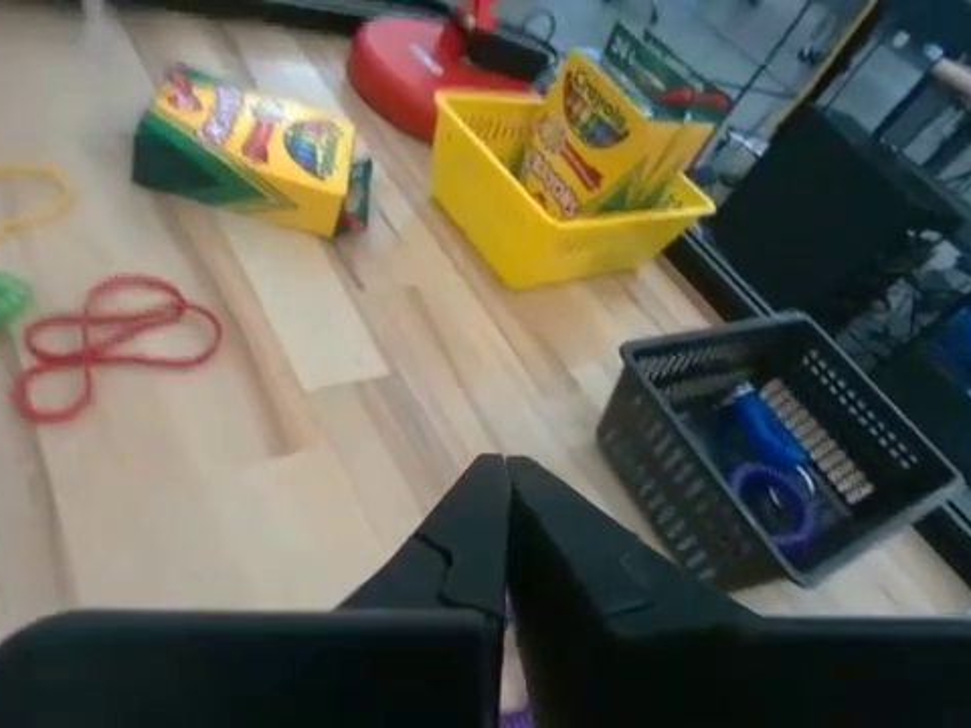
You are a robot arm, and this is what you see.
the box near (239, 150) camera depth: 12.1 inches.
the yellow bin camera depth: 13.2 inches.
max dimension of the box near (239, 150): 4.4 inches.
